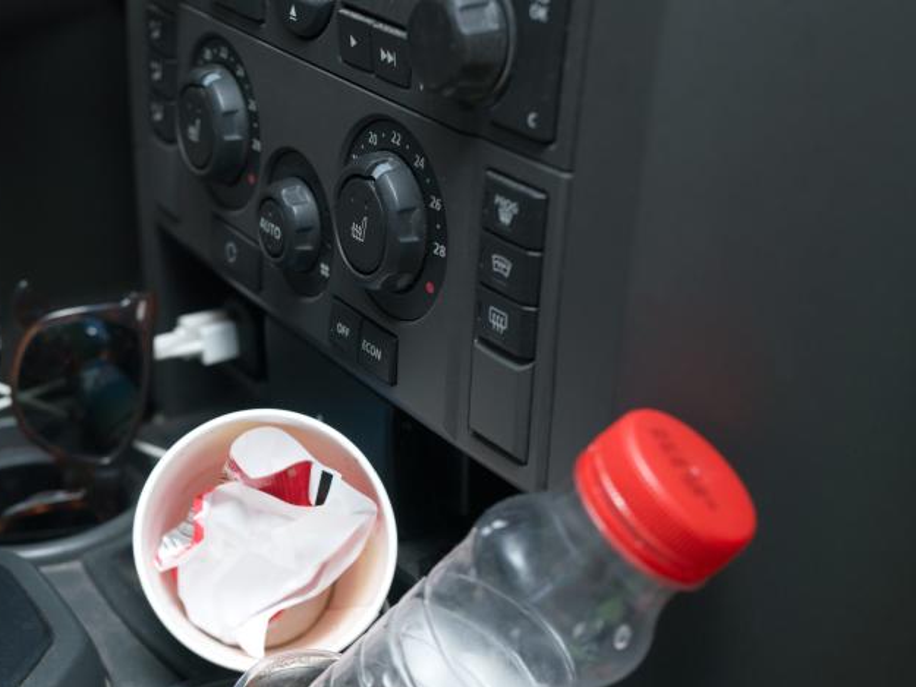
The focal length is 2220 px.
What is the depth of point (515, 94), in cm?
61.2
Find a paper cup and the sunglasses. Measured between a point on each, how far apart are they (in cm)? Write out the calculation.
Paper cup: pixel (309, 614), depth ≈ 72.1 cm
Sunglasses: pixel (76, 409), depth ≈ 84.1 cm
Gap in the image plane ≈ 11.0 cm
Depth gap = 84.1 − 72.1 = 12.0 cm
Total distance = √(gap in the image plane² + depth gap²) = √(11.0² + 12.0²) = 16.3 cm
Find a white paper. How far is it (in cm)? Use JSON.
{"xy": [264, 538], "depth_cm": 70.7}
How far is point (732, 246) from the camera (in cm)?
59.1
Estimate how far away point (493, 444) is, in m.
0.663
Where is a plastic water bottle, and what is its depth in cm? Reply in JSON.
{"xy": [459, 670], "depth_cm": 61.5}
